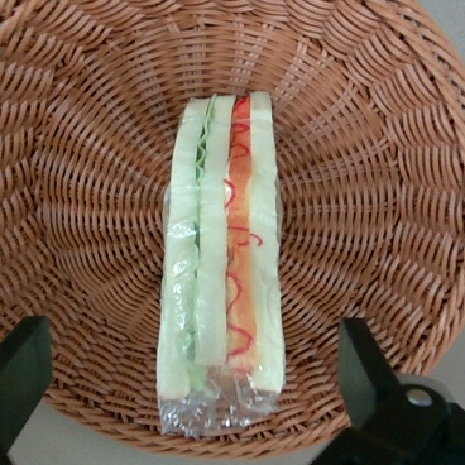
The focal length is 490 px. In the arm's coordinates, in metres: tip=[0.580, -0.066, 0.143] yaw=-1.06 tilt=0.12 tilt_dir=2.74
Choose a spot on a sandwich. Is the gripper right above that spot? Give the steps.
Sandwich: at (220, 262)
Going straight down, the gripper lands at: (211, 279)
Gap right in the picture ~ 0.002 m
Gap up in the picture ~ 0.004 m
Picture right, in the arm's axes = (cos(yaw), sin(yaw)) = (cos(-1.06), sin(-1.06)) = (0.489, -0.872)
Picture up, in the arm's axes = (-sin(yaw), cos(yaw)) = (0.872, 0.489)
Move = gap right * picture right + gap up * picture up = 0.002 * (0.489, -0.872) + 0.004 * (0.872, 0.489) = (0.004, 0.000) m
Target = tip + move = (0.580, -0.066) + (0.004, 0.000) = (0.584, -0.066) m
Length of the move = sqrt(0.004**2 + 0.000**2) = 0.004 m
Lined up (within 0.02 m)? 0.004 < 0.02, so yes
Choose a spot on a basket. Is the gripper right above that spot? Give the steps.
Basket: at (29, 187)
Going straight down, the gripper lands at: (211, 279)
Gap right in the picture ~ -0.125 m
Gap up in the picture ~ 0.008 m
Picture right, in the arm's axes = (cos(yaw), sin(yaw)) = (cos(-1.06), sin(-1.06)) = (0.489, -0.872)
Picture up, in the arm's axes = (-sin(yaw), cos(yaw)) = (0.872, 0.489)
Move = gap right * picture right + gap up * picture up = -0.125 * (0.489, -0.872) + 0.008 * (0.872, 0.489) = (-0.054, 0.113) m
Target = tip + move = (0.580, -0.066) + (-0.054, 0.113) = (0.526, 0.047) m
Length of the move = sqrt((-0.054)**2 + 0.113**2) = 0.125 m
Lined up (within 0.02 m)? 0.125 >= 0.02, so no
